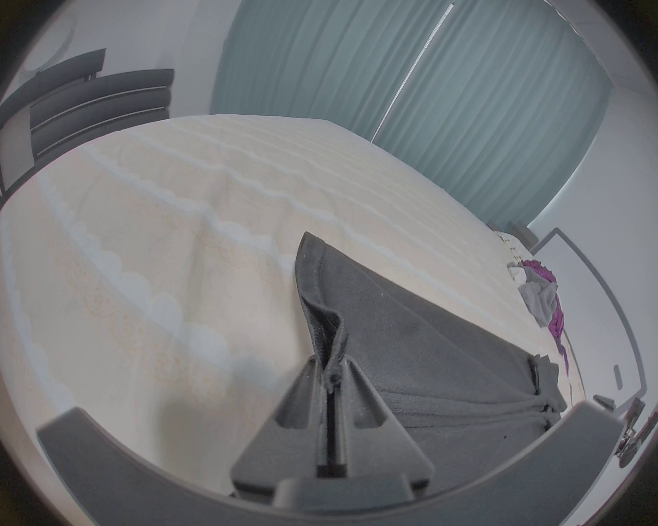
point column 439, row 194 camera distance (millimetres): 767
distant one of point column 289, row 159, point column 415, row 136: point column 415, row 136
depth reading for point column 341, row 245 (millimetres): 173
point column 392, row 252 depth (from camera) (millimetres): 206
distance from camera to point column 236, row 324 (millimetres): 89
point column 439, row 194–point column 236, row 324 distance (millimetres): 963
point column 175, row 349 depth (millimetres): 65
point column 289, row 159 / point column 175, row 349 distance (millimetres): 293
